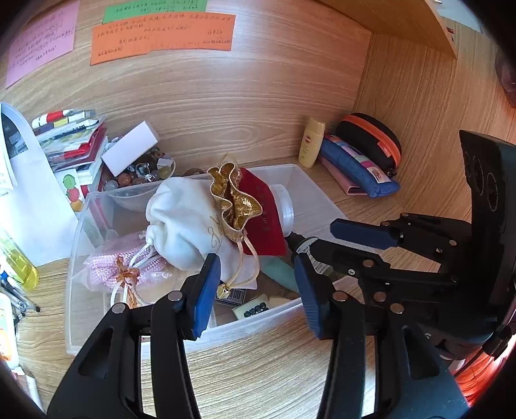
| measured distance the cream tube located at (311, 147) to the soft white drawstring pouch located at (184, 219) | 31.8 centimeters |
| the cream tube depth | 36.5 centimeters |
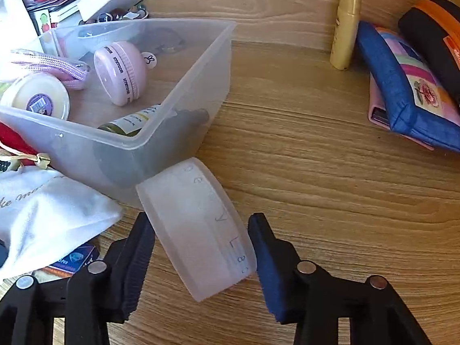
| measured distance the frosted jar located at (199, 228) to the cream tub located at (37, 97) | 19.2 centimeters |
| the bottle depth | 14.5 centimeters |
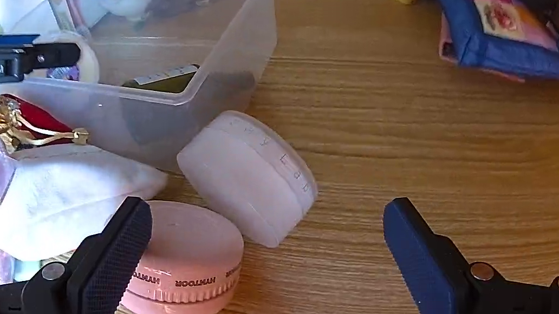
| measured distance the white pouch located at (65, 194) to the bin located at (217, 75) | 10.2 centimeters |
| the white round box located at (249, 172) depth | 13.1 centimeters |
